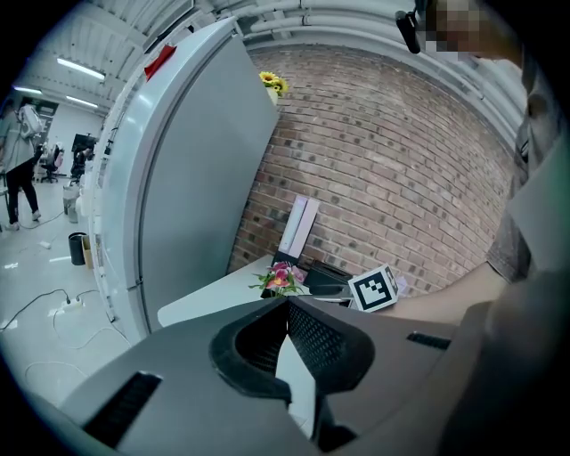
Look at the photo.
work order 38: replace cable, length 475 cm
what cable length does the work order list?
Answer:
475 cm
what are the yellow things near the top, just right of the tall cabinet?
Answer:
sunflowers
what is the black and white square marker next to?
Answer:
it's next to a person's arm, in front of the brick wall.
Estimate depth: the flowers seen at 280,278.
Answer:
Around 28.6 centimeters
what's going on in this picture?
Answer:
a fisheye view from a gripper shows a white table with some items on it by a brick wall, next to a big gray cabinet, with a person close by on the right and another standing in the room on the left.
